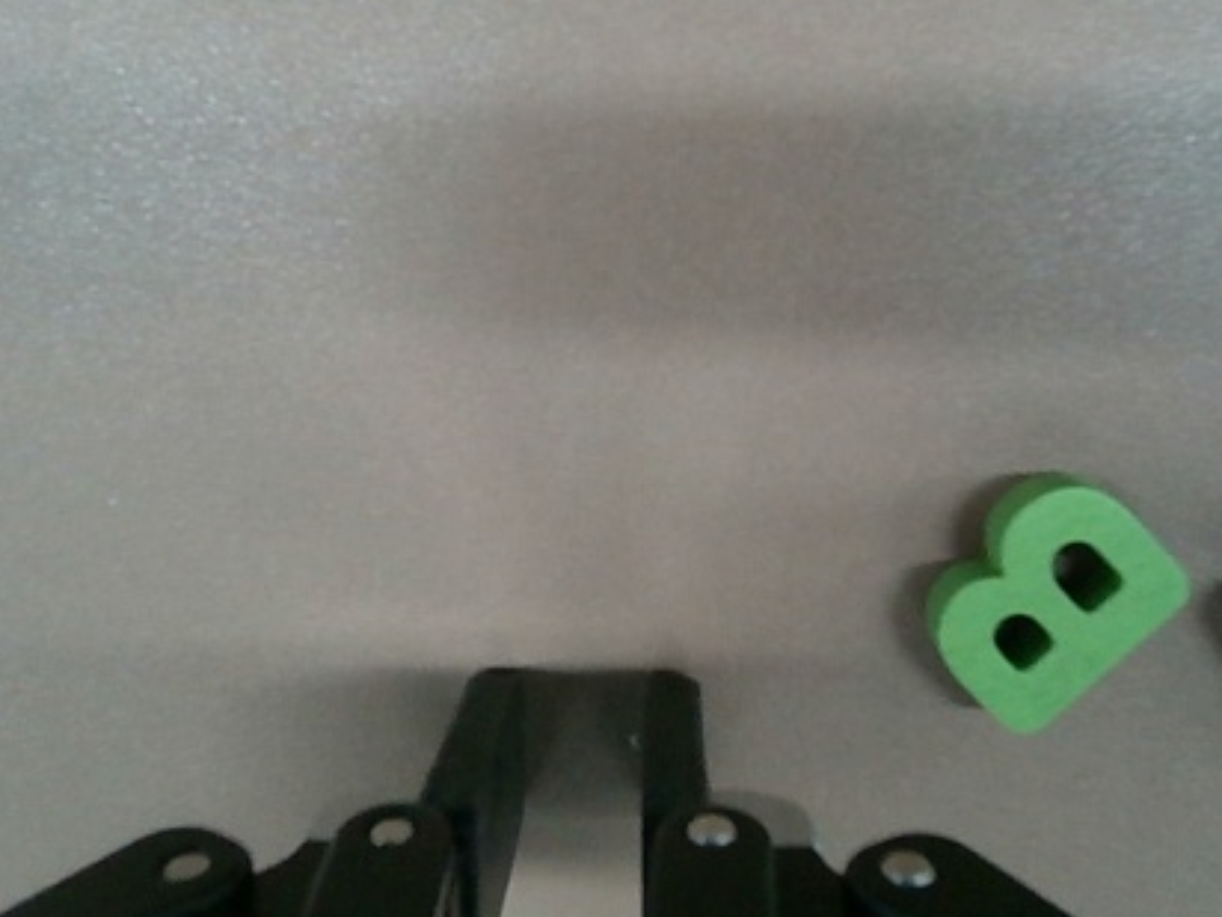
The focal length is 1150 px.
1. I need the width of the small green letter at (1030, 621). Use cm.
3.1
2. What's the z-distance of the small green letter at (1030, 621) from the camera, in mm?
155
